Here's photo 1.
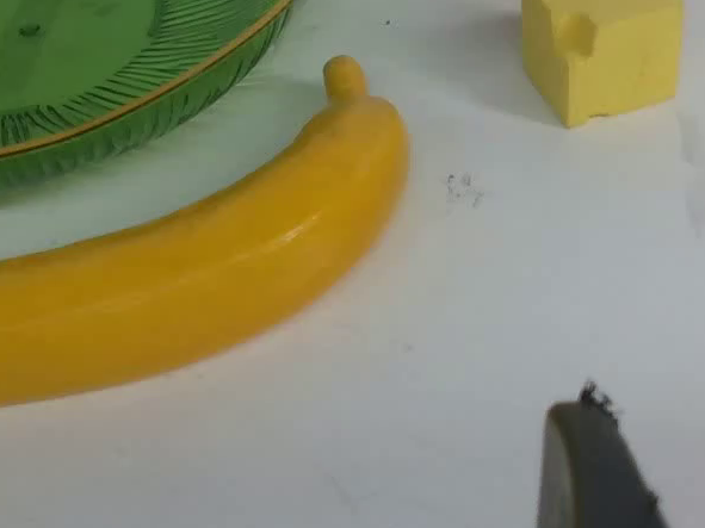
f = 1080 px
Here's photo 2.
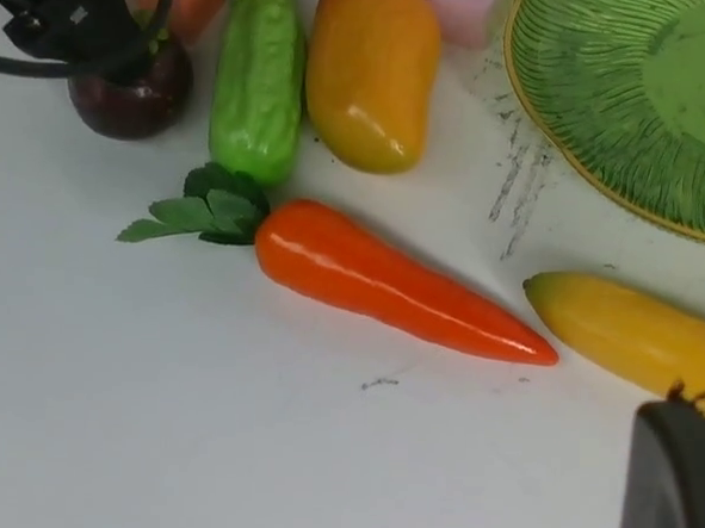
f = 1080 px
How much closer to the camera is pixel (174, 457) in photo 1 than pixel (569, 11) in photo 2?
11.9 in

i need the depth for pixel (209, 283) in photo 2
20.7 in

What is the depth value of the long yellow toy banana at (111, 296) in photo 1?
10.3 in

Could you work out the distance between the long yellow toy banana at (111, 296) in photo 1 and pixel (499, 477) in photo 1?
4.0 in

